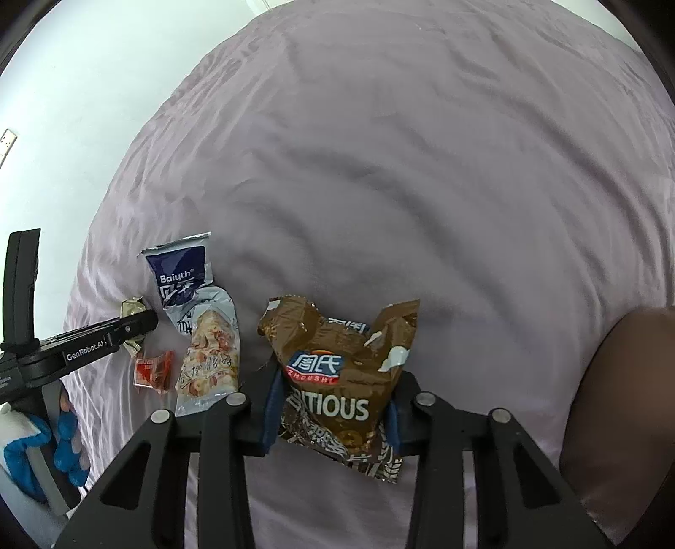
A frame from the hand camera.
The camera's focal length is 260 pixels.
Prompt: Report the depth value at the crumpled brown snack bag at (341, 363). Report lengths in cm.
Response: It's 8.9 cm away.

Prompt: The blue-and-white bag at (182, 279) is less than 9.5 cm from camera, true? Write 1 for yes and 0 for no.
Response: 0

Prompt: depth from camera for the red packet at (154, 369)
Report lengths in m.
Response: Roughly 0.156 m from the viewpoint.

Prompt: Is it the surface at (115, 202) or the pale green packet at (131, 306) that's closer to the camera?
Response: The pale green packet at (131, 306), by the look of it.

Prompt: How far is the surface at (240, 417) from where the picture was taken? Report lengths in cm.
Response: 7.0 cm, roughly.

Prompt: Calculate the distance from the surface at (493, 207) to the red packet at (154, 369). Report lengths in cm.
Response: Just about 24.8 cm.

